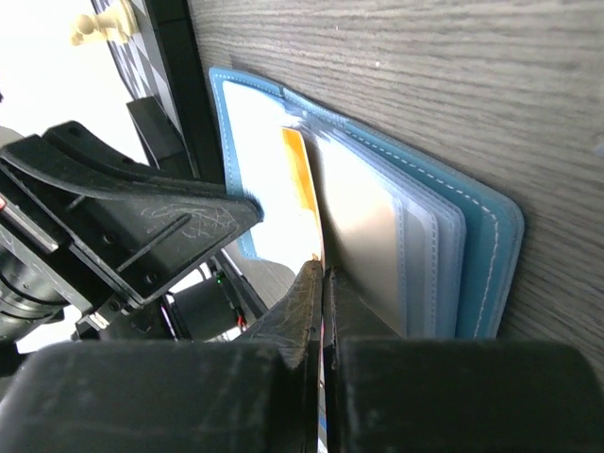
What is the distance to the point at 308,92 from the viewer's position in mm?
136

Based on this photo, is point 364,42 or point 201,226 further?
point 201,226

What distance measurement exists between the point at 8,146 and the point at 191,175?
0.11m

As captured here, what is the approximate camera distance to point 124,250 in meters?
0.23

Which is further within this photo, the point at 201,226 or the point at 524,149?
the point at 201,226

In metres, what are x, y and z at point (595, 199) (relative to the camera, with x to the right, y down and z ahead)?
(0.047, -0.004, 0.061)

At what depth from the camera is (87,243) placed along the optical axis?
8.38 inches

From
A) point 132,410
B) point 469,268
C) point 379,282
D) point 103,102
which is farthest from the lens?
point 103,102

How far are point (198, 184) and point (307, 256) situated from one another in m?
0.08

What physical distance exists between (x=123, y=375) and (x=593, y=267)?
7.2 cm

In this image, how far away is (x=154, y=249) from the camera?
0.22m

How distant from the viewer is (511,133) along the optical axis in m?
0.07

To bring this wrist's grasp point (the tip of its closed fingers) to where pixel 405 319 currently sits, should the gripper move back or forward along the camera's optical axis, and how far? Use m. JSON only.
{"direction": "back", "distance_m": 0.032}

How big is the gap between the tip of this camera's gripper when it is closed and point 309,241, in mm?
19

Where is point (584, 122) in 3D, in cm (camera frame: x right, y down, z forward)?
(4.3, -1.6, 5.8)

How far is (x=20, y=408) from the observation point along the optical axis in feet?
0.11

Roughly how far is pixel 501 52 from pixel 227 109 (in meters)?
0.14

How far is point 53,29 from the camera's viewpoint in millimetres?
529

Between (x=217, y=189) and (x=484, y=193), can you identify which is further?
(x=217, y=189)

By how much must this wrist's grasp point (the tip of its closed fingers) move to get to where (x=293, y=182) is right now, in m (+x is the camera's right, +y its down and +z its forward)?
(-0.012, -0.034, 0.008)

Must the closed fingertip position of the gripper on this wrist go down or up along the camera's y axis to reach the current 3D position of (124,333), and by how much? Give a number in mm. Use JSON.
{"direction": "down", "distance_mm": 83}

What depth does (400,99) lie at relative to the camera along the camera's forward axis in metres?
0.10

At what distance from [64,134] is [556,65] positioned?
0.782 ft

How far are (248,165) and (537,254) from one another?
0.15 metres

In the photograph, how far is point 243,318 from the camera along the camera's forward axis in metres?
0.45

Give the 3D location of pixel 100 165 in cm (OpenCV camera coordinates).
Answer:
(-10.7, -3.3, 22.6)

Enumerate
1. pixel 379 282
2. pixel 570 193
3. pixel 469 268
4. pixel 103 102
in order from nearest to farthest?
1. pixel 570 193
2. pixel 469 268
3. pixel 379 282
4. pixel 103 102
